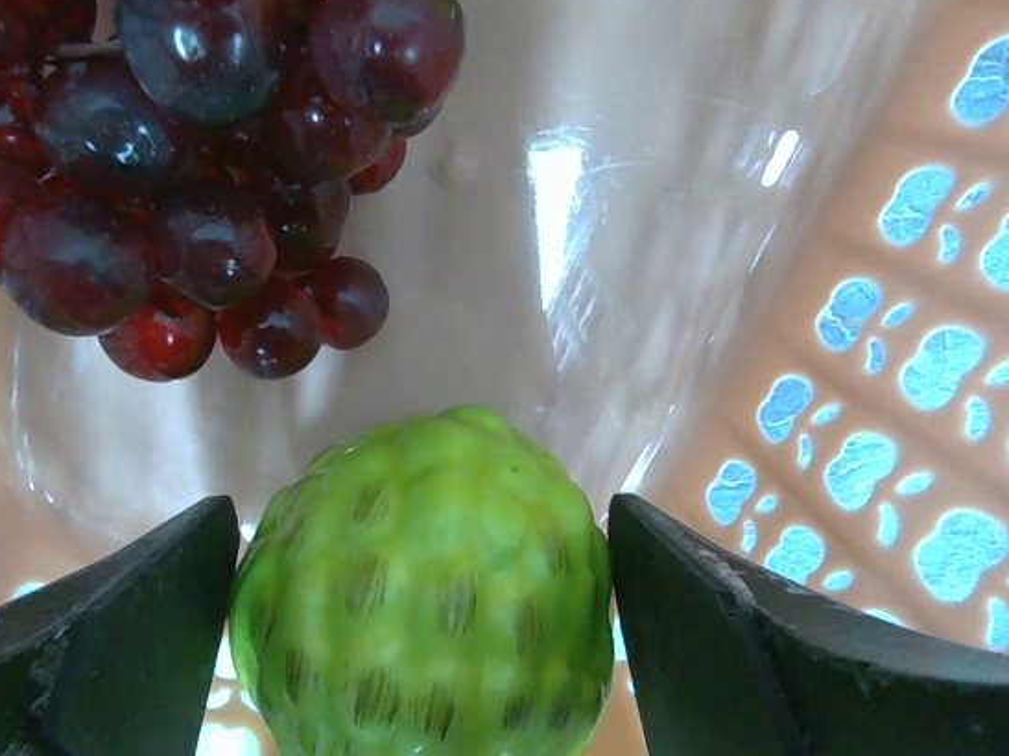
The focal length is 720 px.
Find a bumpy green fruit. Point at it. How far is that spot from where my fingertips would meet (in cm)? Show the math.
Where the fingertips would meet: pixel (418, 508), depth ≈ 14.9 cm
Bumpy green fruit: pixel (421, 614), depth ≈ 11.0 cm
Forward = object depth - fingertip depth = 11.0 - 14.9 = -3.9 cm
Right of the fingertips ≈ 0.1 cm
Down from the fingertips ≈ 1.1 cm
Straight-line distance = √(forward² + right² + down²) = √((-3.9)² + 0.1² + 1.1²) = 4.1 cm
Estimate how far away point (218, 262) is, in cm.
9.9
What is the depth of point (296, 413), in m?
0.164
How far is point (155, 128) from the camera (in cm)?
8.7
